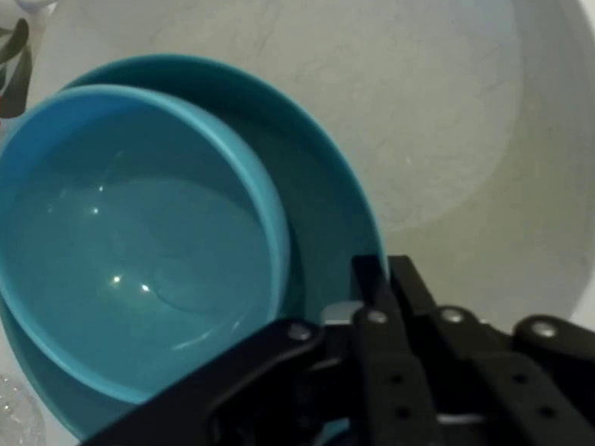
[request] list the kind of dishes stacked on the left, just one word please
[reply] bowls
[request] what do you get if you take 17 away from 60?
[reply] it's 43
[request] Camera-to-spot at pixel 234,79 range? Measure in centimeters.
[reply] 16.5 centimeters.
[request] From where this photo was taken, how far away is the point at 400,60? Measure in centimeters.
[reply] 20.1 centimeters.
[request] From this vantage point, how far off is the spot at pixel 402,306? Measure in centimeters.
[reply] 14.1 centimeters.
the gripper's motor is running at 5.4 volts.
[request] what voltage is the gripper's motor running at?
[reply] the gripper's motor is running at 5.4 volts.
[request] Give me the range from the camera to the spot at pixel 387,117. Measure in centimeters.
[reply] 20.6 centimeters.
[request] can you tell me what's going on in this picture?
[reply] a smaller teal bowl sits inside a bigger teal one next to a large pale round dish, with a black robot gripper reaching in from the bottom.
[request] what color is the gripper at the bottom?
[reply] black
